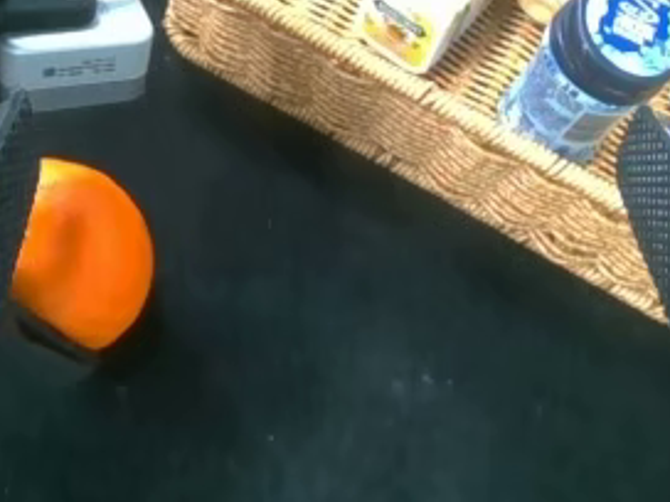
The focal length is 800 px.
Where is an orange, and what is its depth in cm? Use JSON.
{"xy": [84, 262], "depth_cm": 27.6}
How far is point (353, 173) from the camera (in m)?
0.364
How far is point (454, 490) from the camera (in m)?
0.308
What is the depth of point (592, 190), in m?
0.297
